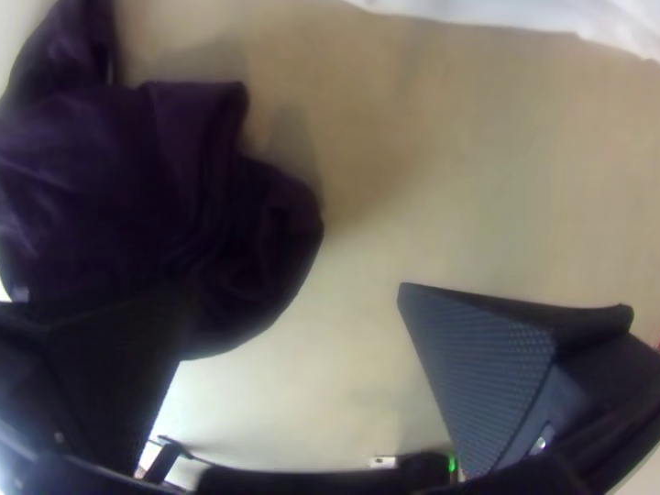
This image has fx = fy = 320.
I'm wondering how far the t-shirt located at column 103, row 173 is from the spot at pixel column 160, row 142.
Around 3.8 cm, point to point.
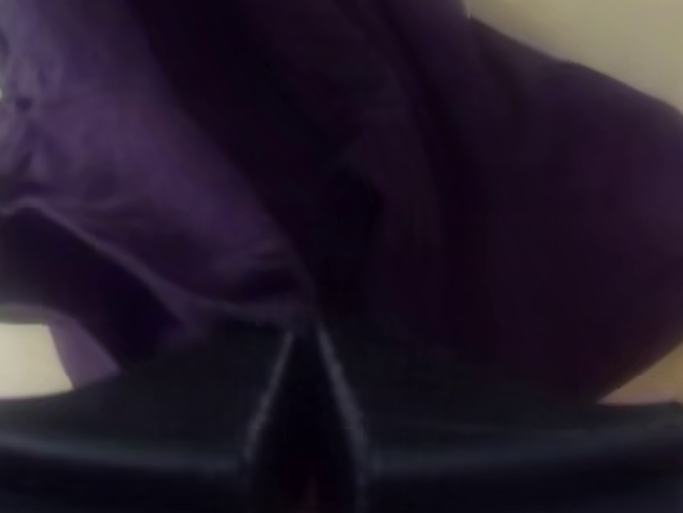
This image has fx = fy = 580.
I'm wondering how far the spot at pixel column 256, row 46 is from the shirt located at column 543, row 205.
Around 12.9 cm, point to point.
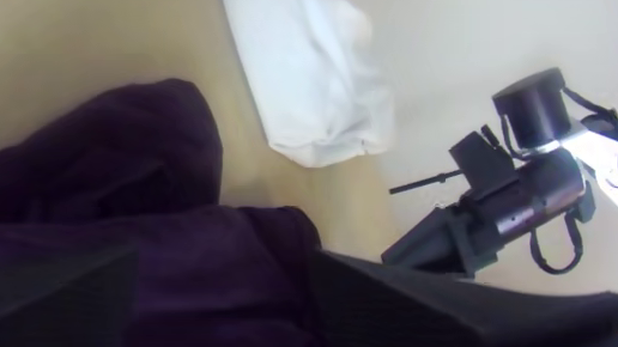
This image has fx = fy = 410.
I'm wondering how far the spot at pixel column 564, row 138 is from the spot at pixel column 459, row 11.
Around 148.9 cm, point to point.
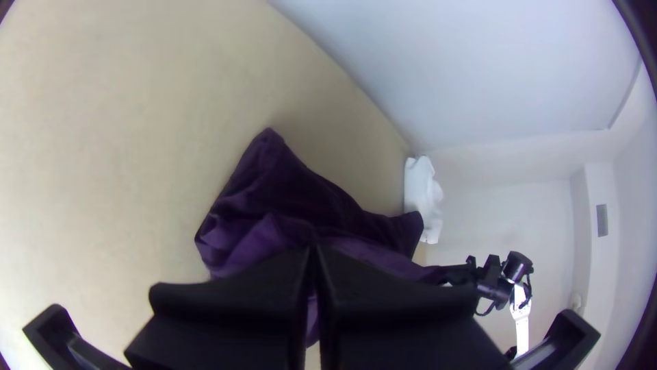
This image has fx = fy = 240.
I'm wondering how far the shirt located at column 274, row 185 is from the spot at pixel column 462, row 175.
Around 162.2 cm, point to point.
